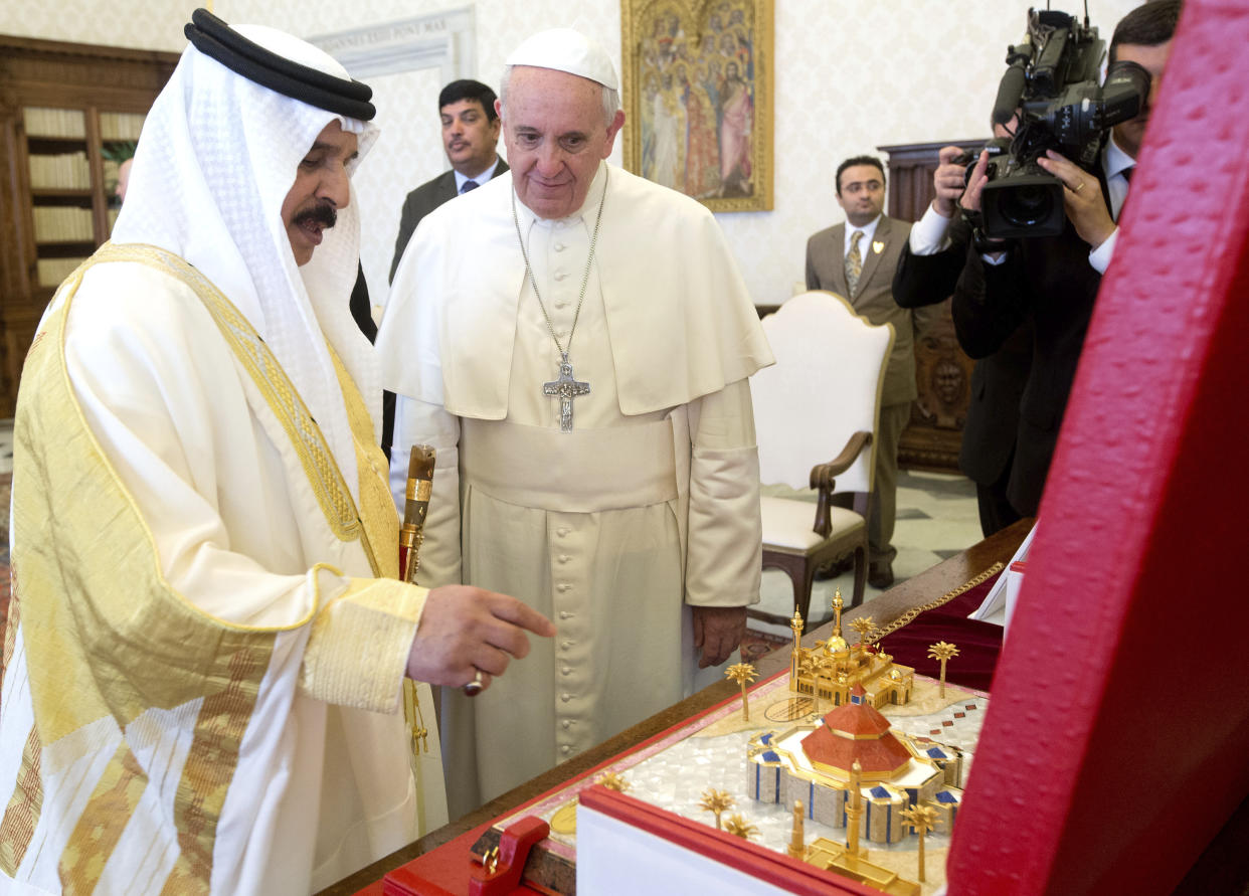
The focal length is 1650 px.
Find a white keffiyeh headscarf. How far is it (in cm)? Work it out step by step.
Position in the image: (240, 220)
Edges: (184, 51), (356, 490)
Size in pixels = sqrt((356 - 184)^2 + (490 - 51)^2) = 471 px
True size ≈ 54.2 cm
Depth = focal length * true size / size in pixels = 1650 * 54.2 / 471 = 189.9 cm
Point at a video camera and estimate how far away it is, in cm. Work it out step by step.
Position in the image: (1052, 119)
Edges: (1005, 236), (1087, 16)
Size in pixels = sqrt((1087 - 1005)^2 + (236 - 16)^2) = 235 px
True size ≈ 34.5 cm
Depth = focal length * true size / size in pixels = 1650 * 34.5 / 235 = 242.2 cm
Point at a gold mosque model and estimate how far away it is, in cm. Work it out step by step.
Position in the image: (846, 666)
Edges: (793, 648), (911, 689)
Size in pixels = sqrt((911 - 793)^2 + (689 - 648)^2) = 125 px
True size ≈ 13.6 cm
Depth = focal length * true size / size in pixels = 1650 * 13.6 / 125 = 179.5 cm
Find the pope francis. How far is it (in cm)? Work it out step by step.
Position in the image: (577, 422)
Edges: (558, 29), (596, 741)
Size in pixels = sqrt((596 - 558)^2 + (741 - 29)^2) = 713 px
True size ≈ 110.7 cm
Depth = focal length * true size / size in pixels = 1650 * 110.7 / 713 = 256.2 cm
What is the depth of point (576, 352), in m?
2.54
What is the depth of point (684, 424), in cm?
262.2
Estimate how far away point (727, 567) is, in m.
2.59
